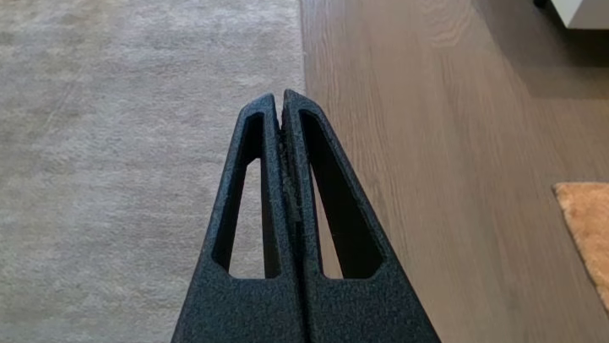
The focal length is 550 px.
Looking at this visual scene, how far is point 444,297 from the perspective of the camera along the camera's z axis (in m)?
0.829

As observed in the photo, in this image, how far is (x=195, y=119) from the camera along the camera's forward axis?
979 mm

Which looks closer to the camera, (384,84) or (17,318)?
(17,318)

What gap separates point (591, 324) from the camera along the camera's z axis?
82.7cm

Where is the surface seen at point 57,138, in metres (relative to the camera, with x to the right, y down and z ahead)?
(-0.442, -0.058, 0.926)

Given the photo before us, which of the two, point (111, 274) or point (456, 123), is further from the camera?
point (456, 123)

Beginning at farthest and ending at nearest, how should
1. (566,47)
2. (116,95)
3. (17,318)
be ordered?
(566,47), (116,95), (17,318)

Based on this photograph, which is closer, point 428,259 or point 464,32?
point 428,259

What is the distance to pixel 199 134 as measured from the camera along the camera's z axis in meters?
0.958

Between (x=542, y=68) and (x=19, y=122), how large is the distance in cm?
102.0

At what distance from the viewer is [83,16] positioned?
112.6 centimetres

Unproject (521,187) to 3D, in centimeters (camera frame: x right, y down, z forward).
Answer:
(35.3, 2.5, 95.8)

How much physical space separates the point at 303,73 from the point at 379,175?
26.8 cm

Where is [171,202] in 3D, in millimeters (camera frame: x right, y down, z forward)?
(-219, 51, 873)

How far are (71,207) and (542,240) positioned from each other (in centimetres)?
74.4

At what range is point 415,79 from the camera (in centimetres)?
109.3

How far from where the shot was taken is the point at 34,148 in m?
0.908

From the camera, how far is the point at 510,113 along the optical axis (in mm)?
1061

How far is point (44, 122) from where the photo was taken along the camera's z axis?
0.943 meters

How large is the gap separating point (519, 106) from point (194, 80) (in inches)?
24.15

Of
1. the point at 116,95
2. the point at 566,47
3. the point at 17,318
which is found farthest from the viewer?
the point at 566,47

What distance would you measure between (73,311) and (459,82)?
31.88 inches

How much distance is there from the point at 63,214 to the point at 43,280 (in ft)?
0.380
